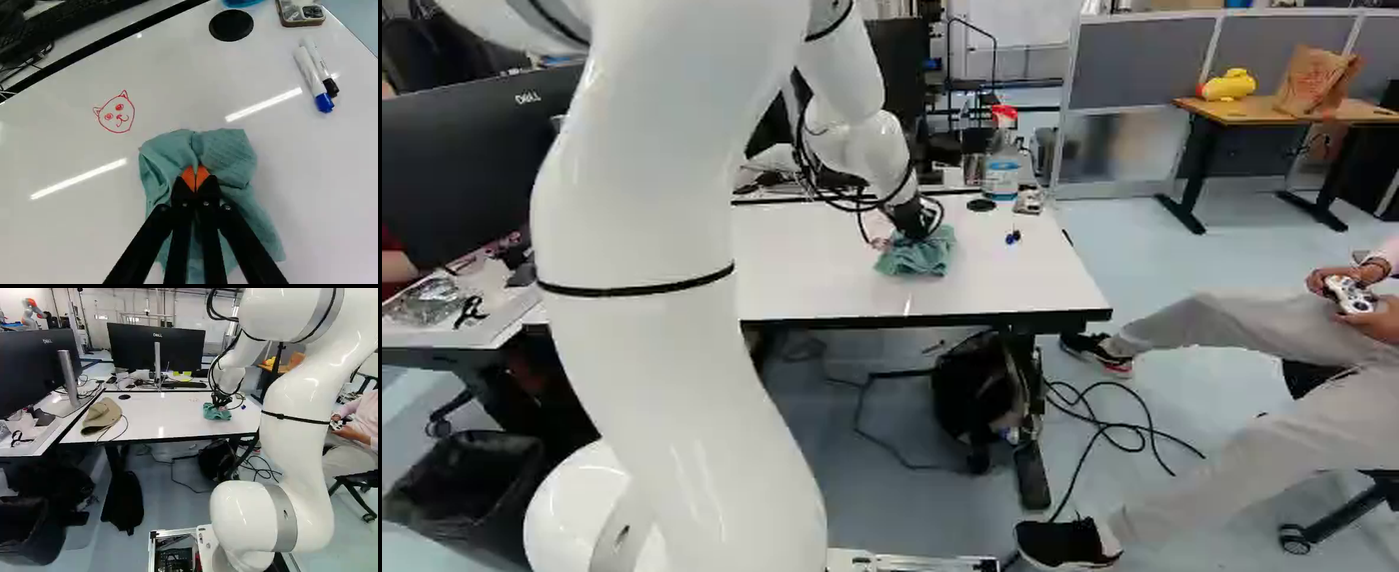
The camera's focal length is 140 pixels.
The black disc @ (231, 25) is at a depth of 11.3 inches.
The distance from the camera to the small case @ (300, 12) is 10.3 inches.
The difference in camera distance, the red cat-face drawing @ (116, 112) minus the towel @ (228, 155), is 4.0 inches.
A string stretched from the towel @ (228, 155) to point (207, 20) would measure 12.5 inches.
Between point (217, 28) and point (213, 102), the one that lies farther from the camera is point (217, 28).
